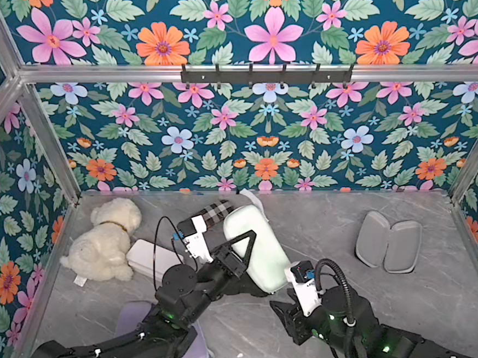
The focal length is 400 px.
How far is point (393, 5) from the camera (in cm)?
84.6
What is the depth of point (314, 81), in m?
0.941
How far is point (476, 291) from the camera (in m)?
1.026
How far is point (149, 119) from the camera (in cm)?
107.2
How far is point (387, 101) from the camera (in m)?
1.032
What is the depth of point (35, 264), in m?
1.073
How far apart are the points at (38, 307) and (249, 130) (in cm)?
72.3
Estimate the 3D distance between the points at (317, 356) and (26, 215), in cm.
80.6
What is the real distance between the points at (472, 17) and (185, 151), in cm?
75.7
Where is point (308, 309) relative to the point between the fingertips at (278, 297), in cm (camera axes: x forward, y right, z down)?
-9.4, 4.4, 0.7
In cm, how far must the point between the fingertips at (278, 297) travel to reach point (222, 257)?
16.7
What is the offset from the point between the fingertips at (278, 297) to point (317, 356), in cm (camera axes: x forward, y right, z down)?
10.9, 9.7, 15.3
